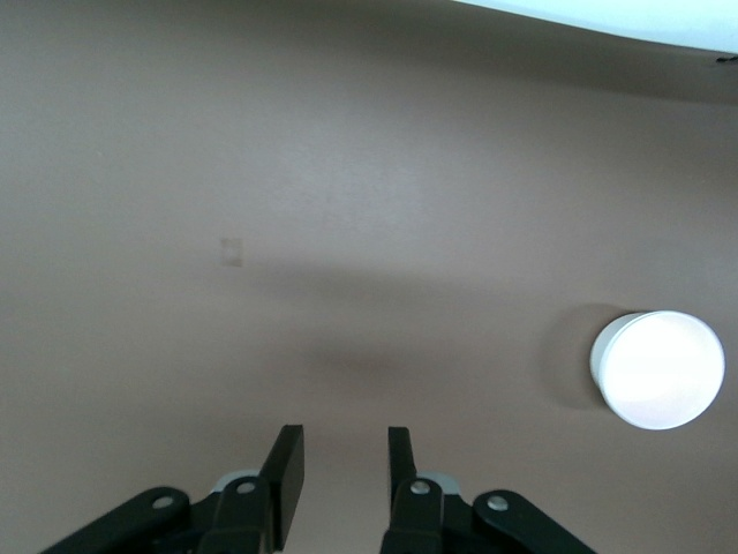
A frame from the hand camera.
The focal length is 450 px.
Q1. Can you tell how far the washed-out pale bowl seen at (657, 369) is from the camera, in inches?
A1. 18.8 inches from the camera.

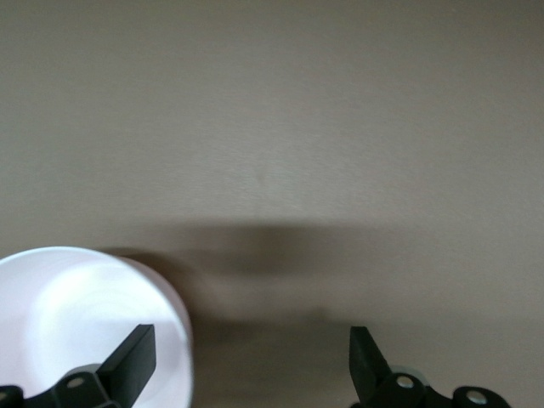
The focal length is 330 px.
Q2. Can you tell how far the spot at (48, 350) is from the camera, in inches?
A2. 7.6 inches from the camera.

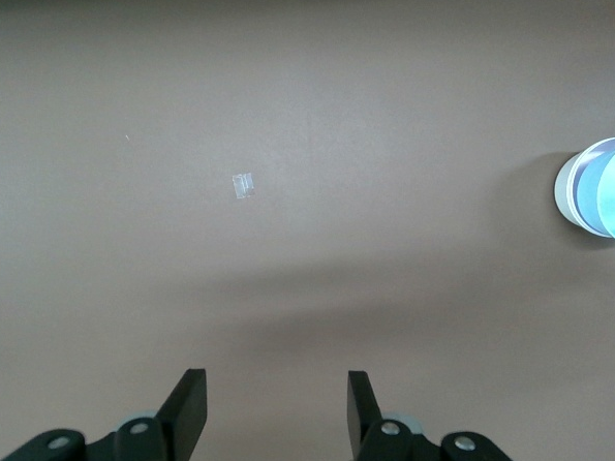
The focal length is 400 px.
Q3. Can you tell how far the spot at (159, 96) is from the camera, in inches?
A3. 20.0 inches from the camera.

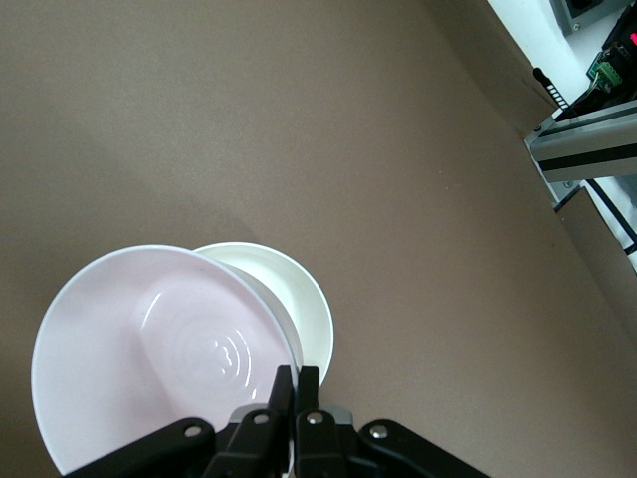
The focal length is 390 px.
Q4. Can you tell how far the spot at (364, 248) is from the camera, in inches?
A4. 11.6 inches from the camera.

